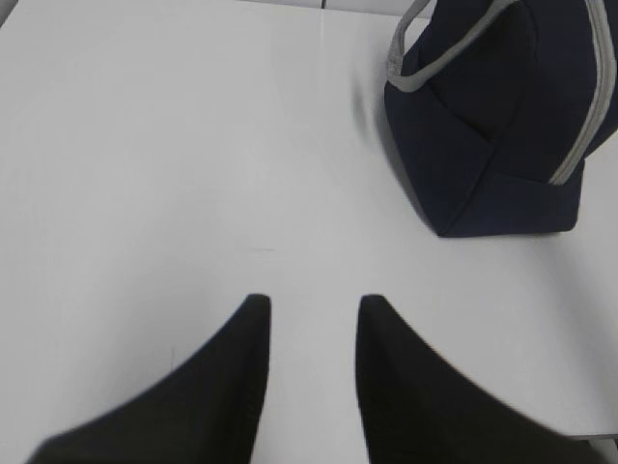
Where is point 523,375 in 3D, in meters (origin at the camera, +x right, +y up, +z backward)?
(0.167, -0.125, -0.373)

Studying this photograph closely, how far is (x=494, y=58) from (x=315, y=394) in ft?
0.906

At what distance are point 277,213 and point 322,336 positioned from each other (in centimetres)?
12.8

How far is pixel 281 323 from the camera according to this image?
0.378 metres

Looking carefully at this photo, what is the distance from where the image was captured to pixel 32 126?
0.477 metres

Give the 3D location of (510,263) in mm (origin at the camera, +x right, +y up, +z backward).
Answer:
(185, -44, -441)

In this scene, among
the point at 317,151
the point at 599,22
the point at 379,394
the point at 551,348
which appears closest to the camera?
the point at 379,394

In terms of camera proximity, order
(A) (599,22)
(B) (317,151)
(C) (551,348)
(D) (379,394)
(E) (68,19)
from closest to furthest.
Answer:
1. (D) (379,394)
2. (A) (599,22)
3. (C) (551,348)
4. (B) (317,151)
5. (E) (68,19)

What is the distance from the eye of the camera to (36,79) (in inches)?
20.52

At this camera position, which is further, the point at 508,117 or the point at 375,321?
the point at 508,117

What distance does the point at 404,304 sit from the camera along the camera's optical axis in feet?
1.318

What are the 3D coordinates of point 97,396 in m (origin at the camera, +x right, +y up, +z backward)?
(-0.145, -0.124, -0.328)

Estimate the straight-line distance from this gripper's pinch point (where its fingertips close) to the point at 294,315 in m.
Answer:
0.268

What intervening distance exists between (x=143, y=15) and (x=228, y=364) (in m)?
0.646

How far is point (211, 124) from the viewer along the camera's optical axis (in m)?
0.512

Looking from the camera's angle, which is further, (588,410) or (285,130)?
(285,130)

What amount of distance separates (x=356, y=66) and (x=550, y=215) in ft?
1.006

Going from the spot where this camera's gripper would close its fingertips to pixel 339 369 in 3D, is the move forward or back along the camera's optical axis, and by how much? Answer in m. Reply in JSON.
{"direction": "forward", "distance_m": 0.239}

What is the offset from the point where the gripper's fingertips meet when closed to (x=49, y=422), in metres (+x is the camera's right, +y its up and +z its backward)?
(-0.172, -0.104, -0.194)

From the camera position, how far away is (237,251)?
41.4 cm

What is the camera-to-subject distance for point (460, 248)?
1.459 feet

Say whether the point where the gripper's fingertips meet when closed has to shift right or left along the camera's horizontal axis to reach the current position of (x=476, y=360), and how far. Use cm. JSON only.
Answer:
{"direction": "right", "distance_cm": 13.0}

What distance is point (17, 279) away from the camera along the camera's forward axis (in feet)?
1.226

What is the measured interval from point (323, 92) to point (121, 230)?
0.287 m

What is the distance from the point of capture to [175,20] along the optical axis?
0.625 meters

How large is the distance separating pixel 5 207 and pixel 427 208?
1.238 ft

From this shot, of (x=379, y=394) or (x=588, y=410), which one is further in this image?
(x=588, y=410)
